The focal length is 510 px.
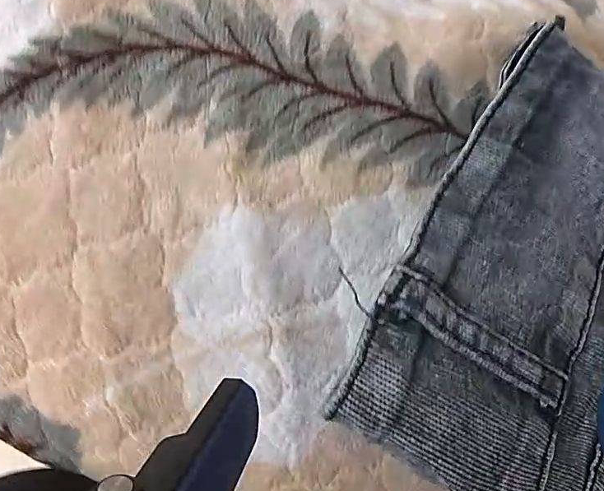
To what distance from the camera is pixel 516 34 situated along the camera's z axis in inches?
7.86

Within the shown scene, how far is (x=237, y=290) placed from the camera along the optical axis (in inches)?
6.44

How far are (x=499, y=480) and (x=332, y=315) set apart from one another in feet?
0.248

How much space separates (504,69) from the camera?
0.640 ft

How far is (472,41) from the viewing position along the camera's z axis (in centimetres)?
19.6

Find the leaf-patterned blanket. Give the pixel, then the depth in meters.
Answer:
[178,95], 0.175 meters

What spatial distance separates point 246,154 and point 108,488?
0.401ft

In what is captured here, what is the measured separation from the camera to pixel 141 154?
0.168 meters

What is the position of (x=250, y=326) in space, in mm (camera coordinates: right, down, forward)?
(-17, 26, 162)

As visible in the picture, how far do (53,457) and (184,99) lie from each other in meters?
0.136

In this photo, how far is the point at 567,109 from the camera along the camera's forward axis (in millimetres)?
159

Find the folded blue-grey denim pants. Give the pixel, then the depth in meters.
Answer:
(591, 294), 0.149 meters

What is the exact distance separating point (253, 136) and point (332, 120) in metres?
0.031

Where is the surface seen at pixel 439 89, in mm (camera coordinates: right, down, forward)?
(53, -63, 191)

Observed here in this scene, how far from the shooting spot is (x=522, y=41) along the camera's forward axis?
0.199m

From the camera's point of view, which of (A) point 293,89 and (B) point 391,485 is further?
(A) point 293,89

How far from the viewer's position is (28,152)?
6.37 inches

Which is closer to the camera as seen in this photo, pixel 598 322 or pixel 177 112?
pixel 598 322

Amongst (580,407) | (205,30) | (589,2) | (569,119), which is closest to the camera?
(580,407)
